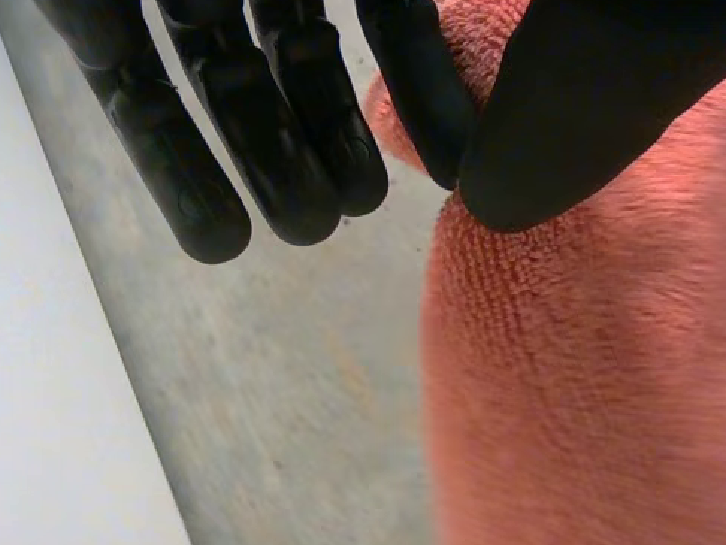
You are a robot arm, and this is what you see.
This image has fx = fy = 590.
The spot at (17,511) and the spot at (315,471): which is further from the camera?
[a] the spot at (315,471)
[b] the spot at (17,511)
a

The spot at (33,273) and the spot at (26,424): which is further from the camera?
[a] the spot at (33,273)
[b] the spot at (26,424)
a

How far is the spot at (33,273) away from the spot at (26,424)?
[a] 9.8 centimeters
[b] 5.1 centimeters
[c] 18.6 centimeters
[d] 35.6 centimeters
c

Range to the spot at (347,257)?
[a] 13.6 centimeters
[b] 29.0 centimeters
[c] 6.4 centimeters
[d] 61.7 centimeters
d

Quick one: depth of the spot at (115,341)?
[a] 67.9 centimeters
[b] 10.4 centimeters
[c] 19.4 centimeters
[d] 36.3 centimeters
a

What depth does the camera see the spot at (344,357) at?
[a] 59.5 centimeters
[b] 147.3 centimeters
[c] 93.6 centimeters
a

